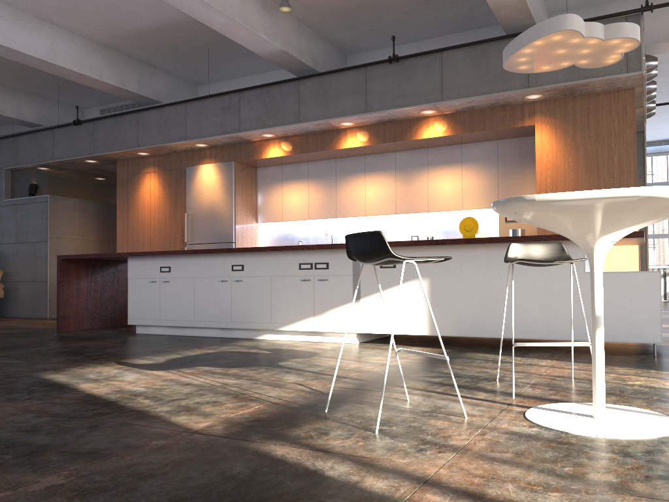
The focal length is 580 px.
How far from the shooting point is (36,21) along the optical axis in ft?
24.0

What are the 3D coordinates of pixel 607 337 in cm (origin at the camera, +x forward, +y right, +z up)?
(455, 196, -58)

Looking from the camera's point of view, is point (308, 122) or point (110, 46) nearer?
point (308, 122)

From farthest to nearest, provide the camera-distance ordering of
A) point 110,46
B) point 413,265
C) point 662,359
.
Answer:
point 110,46, point 413,265, point 662,359

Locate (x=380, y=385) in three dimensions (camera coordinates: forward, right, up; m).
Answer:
(3.37, 0.13, -0.71)

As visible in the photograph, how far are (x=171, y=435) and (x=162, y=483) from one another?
569 millimetres

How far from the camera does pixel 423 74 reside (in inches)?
276

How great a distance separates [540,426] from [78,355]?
13.2 feet

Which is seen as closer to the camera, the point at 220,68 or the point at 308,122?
the point at 308,122

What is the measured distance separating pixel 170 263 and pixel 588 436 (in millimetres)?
5359

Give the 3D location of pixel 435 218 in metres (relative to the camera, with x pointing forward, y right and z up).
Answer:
(8.24, 1.09, 0.64)

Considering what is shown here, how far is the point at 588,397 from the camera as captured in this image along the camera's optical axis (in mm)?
2971

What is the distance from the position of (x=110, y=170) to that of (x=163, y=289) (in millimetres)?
5342

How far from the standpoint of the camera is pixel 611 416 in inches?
100.0

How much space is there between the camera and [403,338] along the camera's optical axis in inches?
235

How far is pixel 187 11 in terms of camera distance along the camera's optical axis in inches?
241

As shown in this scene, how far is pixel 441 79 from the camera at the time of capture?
6.91 m

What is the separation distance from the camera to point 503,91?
657 cm

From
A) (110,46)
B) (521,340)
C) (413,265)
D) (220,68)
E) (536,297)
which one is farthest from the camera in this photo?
(220,68)

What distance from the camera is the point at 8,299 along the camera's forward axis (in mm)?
10506

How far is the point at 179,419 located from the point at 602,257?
6.54 feet

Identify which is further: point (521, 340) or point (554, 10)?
point (554, 10)

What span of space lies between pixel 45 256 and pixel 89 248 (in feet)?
2.80
